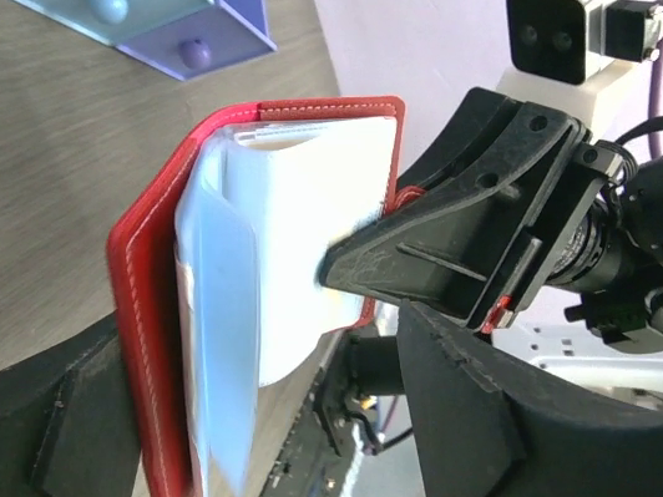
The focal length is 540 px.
between the point at [537, 10] and the point at [332, 476] which is further from camera
=> The point at [332, 476] is deeper.
Which one is closer up, the point at [335, 279] or the point at [216, 373]?
=> I'd say the point at [216, 373].
What depth would a depth sensor at the camera report for the point at [409, 20]?
=> It's 69.0 cm away.
What distance separates the point at [455, 460] from the camera?
=> 9.9 cm, roughly.
Tell me the distance between the point at [216, 373] and the point at [192, 264].
=> ~2.6 cm
How far does the camera sit from the point at [192, 264]?
=> 11.7 cm, roughly.
If you stretched a string from the point at [537, 10] straight to the point at [335, 279], how long would it be?
=> Around 15.0 cm, point to point.
